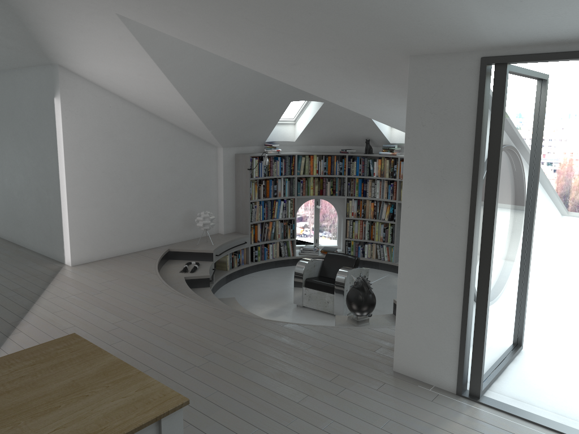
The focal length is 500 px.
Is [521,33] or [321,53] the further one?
[321,53]

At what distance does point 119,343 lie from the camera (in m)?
4.45

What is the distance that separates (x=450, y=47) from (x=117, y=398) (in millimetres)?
2886

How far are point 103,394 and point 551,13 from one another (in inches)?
117

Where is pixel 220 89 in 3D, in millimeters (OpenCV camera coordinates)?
(-882, -1432, 6380)

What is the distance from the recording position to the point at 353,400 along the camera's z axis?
360 centimetres

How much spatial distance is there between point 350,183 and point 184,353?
5478 millimetres

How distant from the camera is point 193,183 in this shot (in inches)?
319

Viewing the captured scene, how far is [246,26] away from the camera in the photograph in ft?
12.7

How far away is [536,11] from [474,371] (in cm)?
243

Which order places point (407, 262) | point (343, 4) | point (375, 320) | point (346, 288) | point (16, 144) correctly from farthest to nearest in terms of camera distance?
1. point (16, 144)
2. point (346, 288)
3. point (375, 320)
4. point (407, 262)
5. point (343, 4)

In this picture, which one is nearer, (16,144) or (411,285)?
(411,285)

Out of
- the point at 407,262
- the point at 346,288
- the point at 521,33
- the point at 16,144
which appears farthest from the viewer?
the point at 16,144

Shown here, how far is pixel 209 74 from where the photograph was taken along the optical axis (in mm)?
5927

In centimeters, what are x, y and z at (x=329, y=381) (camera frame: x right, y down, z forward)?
(31, 138, 385)

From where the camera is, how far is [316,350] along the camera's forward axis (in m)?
4.37

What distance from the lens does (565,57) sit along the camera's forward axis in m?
2.97

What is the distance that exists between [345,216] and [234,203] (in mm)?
2004

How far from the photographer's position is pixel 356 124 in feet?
27.8

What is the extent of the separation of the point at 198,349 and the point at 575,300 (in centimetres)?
422

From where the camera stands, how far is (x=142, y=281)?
20.1ft

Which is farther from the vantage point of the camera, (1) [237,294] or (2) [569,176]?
(2) [569,176]

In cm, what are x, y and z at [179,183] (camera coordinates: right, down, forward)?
(-173, -28, 788)
